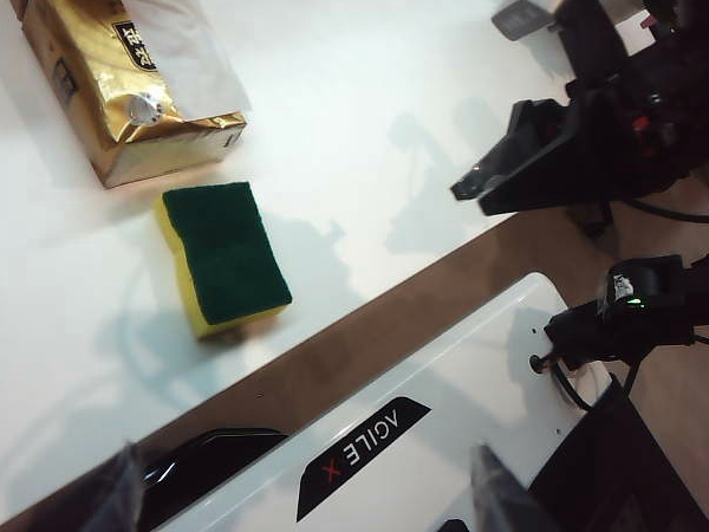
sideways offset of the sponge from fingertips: left by 9.1 centimetres
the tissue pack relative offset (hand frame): left by 15.3 centimetres / up by 0.6 centimetres / forward by 30.2 centimetres
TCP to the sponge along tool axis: 27.3 centimetres
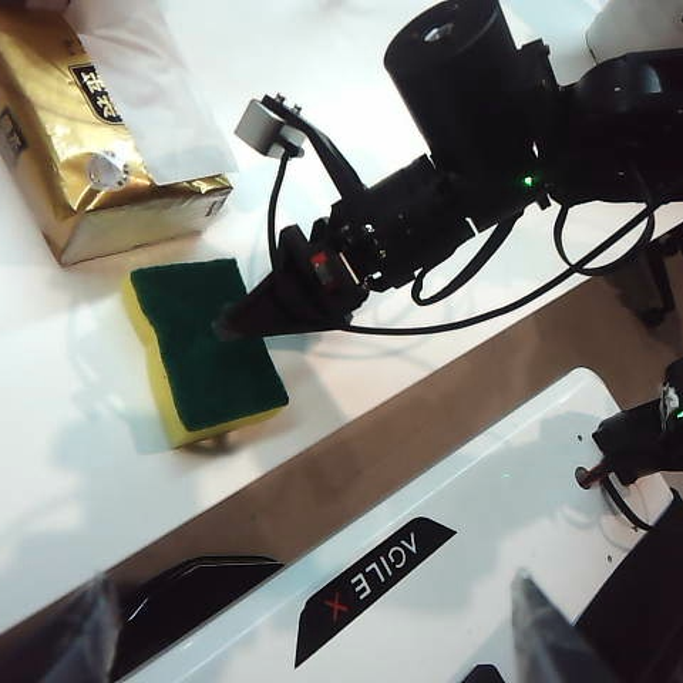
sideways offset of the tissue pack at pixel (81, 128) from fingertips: left by 15.5 centimetres
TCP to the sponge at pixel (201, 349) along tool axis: 27.0 centimetres
